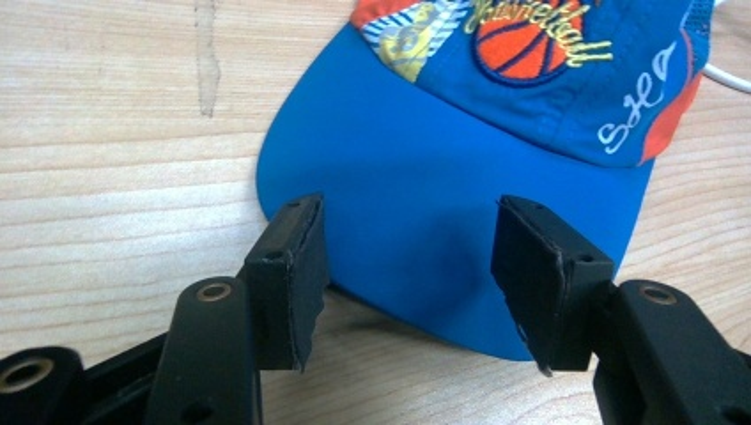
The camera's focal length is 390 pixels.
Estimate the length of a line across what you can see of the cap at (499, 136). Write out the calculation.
Actual span ≈ 14.1 cm
Edge pixels: (319, 56), (640, 198)
Span in the image = √((640 - 319)² + (198 - 56)²) = 351 px
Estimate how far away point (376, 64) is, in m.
0.143
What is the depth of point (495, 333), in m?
0.115
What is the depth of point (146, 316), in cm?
11.7
